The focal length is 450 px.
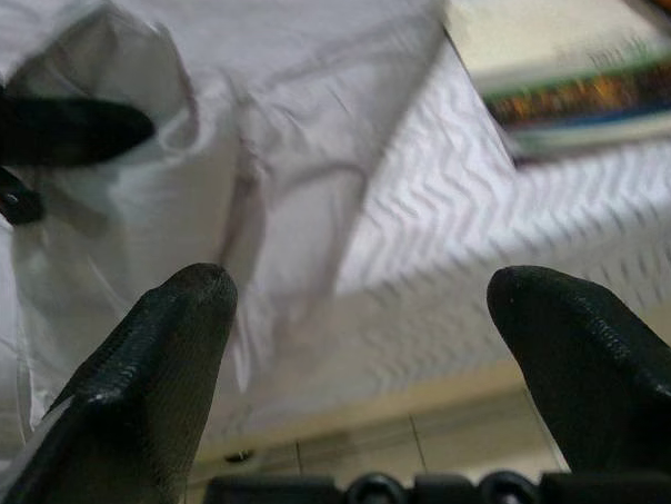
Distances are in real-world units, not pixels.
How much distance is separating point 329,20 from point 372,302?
34.2 centimetres

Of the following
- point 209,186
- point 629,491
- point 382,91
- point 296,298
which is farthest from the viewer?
point 382,91

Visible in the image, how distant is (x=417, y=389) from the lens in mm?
546

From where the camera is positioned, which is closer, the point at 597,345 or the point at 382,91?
the point at 597,345

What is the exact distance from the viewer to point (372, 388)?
51.7cm

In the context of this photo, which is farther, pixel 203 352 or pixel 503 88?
pixel 503 88

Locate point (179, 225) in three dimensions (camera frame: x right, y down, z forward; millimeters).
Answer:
(-95, -16, 275)

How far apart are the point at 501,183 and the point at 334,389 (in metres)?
0.281

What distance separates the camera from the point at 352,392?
511 mm

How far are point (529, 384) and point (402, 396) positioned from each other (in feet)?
1.600

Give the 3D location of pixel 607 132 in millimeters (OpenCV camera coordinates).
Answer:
(238, -104, 390)

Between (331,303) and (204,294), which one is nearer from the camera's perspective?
(204,294)

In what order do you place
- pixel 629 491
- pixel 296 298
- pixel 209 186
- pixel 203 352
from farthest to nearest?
1. pixel 296 298
2. pixel 209 186
3. pixel 203 352
4. pixel 629 491

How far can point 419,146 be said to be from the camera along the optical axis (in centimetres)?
41.5

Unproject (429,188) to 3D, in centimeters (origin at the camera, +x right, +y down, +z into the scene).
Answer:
(8.1, -5.5, 38.9)

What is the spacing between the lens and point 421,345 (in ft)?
1.548

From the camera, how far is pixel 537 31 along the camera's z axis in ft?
1.580

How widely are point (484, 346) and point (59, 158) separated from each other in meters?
0.440

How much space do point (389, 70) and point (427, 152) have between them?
116 millimetres

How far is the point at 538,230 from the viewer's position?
38.5cm

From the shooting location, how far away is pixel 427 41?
1.658 ft

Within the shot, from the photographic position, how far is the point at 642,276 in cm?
46.7

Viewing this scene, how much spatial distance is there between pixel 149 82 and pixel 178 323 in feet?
0.712
